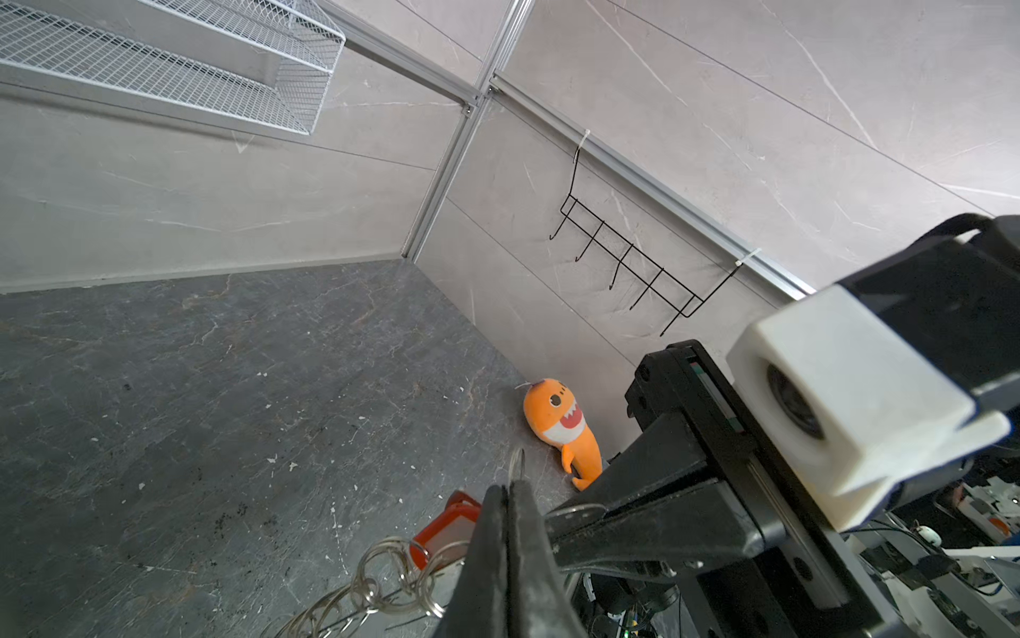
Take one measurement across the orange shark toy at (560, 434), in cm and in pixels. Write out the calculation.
Actual span ≈ 8.5 cm
Edge pixels: (546, 442), (585, 422)
Span in the image = √((585 − 546)² + (442 − 422)²) = 44 px
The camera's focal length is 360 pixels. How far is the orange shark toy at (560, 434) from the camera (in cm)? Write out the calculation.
Distance = focal length × actual span ÷ span in the image = 360 × 8.5 ÷ 44 = 69.5 cm
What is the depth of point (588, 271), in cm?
80.0
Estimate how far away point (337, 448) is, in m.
0.49
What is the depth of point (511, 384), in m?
0.80
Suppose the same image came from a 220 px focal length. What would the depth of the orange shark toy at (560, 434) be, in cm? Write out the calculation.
Distance = focal length × actual span ÷ span in the image = 220 × 8.5 ÷ 44 = 42.5 cm
